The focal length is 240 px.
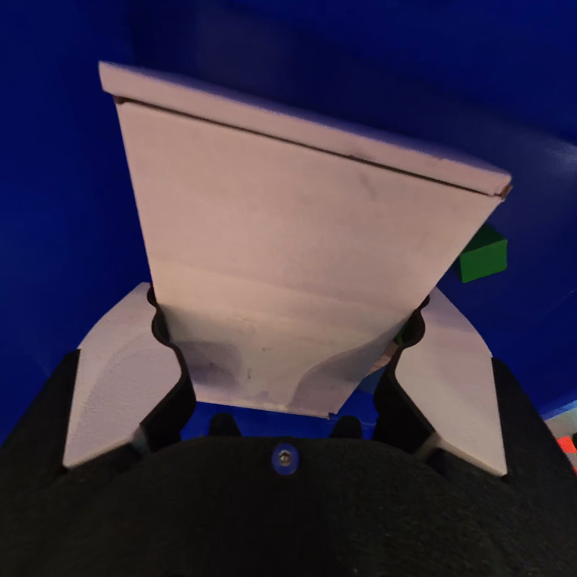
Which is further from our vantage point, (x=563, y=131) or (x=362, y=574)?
(x=563, y=131)

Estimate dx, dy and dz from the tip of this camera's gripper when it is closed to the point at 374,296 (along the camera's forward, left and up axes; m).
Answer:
(-0.051, -0.034, -0.012)

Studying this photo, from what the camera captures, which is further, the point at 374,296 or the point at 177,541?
the point at 374,296

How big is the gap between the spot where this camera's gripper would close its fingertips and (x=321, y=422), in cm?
11.2

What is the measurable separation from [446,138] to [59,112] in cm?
14.1

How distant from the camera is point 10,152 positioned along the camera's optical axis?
2.48 inches

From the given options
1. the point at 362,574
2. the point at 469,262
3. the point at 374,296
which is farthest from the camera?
the point at 469,262

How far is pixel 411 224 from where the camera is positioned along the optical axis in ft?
0.240

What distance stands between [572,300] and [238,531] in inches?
8.81

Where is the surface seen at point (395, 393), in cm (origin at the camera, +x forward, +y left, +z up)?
(6.7, -2.9, -2.9)

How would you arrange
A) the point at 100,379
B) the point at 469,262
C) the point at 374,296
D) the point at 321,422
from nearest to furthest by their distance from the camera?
the point at 100,379 → the point at 374,296 → the point at 469,262 → the point at 321,422

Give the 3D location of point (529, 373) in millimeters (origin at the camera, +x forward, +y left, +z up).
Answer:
(171, -171, -60)

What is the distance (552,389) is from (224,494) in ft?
0.717

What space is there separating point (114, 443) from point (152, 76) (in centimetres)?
8.4

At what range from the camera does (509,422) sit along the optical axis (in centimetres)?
6.0

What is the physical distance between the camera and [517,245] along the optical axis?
0.447 ft

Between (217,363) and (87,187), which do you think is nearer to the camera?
(87,187)

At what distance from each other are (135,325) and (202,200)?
2.04 inches

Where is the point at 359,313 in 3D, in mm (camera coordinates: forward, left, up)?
(98, -29, -10)

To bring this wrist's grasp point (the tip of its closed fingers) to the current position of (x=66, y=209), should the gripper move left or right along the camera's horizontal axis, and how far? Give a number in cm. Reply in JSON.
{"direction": "left", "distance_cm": 7.5}

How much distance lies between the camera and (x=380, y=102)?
0.098 metres

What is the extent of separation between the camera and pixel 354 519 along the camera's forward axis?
42mm

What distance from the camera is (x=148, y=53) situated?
91 millimetres

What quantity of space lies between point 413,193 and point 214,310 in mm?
81

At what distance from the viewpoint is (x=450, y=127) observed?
0.337 feet

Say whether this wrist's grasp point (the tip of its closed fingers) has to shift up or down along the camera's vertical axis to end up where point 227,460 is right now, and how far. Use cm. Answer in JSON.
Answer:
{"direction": "down", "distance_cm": 4.3}

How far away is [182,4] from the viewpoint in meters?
0.083
